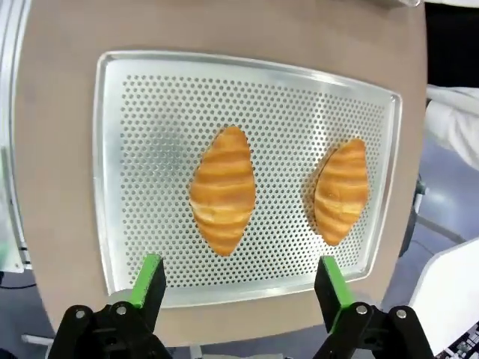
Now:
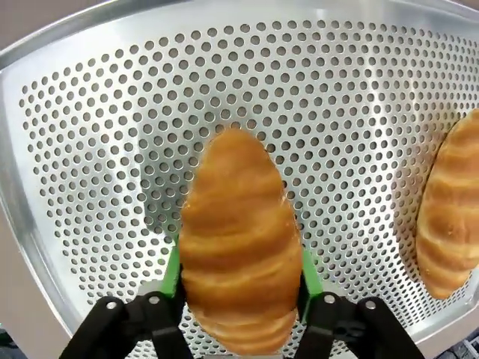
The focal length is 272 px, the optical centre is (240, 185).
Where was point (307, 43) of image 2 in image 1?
[270, 96]
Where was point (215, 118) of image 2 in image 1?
[224, 120]
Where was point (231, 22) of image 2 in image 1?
[241, 79]
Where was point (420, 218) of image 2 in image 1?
[316, 190]
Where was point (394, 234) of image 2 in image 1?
[301, 197]
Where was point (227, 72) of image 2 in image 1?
[234, 100]
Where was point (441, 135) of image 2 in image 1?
[333, 149]
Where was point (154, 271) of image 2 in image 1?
[174, 192]
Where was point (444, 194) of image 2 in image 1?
[330, 176]
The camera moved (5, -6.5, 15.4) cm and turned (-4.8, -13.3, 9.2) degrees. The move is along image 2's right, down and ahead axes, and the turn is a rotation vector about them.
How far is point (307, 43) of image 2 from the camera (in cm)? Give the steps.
Same point in image 1: (270, 96)
Lens distortion: too large to triangulate
Estimated depth ≈ 12.4 cm
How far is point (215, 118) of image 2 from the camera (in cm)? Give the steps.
Same point in image 1: (224, 120)
Lens distortion: small
With the camera's turn undone = (224, 120) rotated by (4.8, 13.3, -9.2) degrees = (275, 93)
Disparity in x = 275 - 215 = 60 px
Pixels from centre = 275 - 240 = 35 px
Depth = (focal length × move right - pixels from centre × move ahead) / disparity = (272 × 5 - 35 × 15.4) / 60 = (1360 - 539) / 60 = 821 / 60 = 13.7 cm
